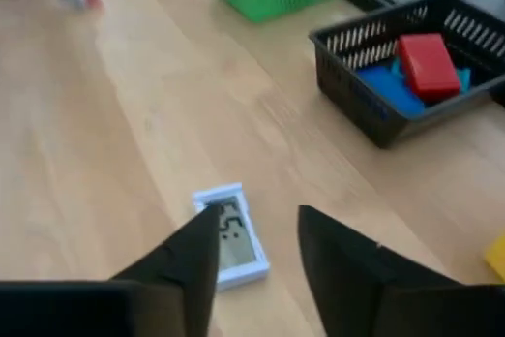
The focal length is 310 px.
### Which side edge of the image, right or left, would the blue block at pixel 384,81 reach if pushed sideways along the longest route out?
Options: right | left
left

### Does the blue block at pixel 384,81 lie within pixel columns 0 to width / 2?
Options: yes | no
no

